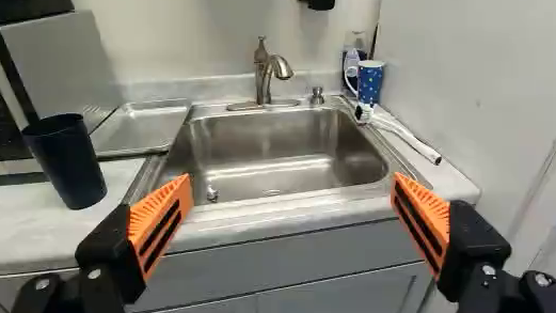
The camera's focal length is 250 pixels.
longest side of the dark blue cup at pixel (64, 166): 174 mm
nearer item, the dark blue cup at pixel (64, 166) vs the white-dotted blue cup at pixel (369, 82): the dark blue cup
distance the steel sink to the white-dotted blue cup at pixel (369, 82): 386 mm
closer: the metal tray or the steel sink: the metal tray
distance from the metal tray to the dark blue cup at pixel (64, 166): 297 mm
